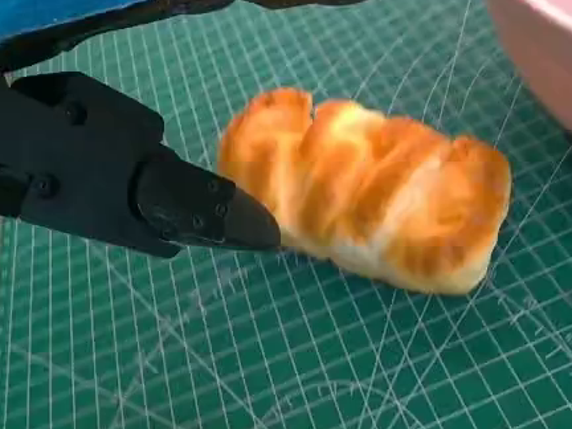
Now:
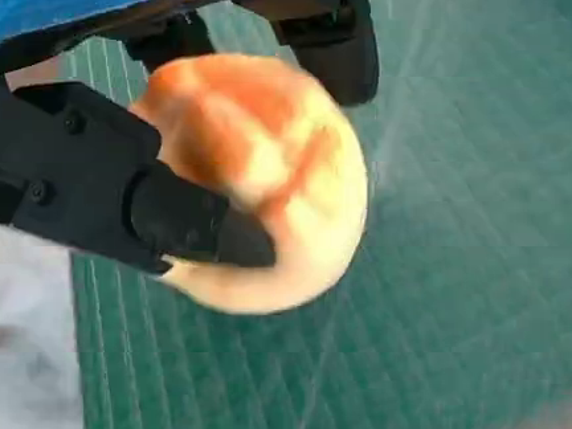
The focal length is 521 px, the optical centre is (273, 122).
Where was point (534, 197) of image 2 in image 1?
out of view
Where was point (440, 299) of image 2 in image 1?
out of view
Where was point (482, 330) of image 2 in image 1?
out of view
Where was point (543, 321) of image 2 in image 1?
out of view
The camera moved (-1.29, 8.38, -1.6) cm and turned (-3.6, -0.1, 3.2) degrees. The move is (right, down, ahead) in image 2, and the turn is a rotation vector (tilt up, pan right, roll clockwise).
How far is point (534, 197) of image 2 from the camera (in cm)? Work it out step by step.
Match in image 1: out of view, so can't triangulate
Depth ≈ 16.6 cm
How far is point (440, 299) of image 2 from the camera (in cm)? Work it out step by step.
Match in image 1: out of view, so can't triangulate
Depth ≈ 15.7 cm
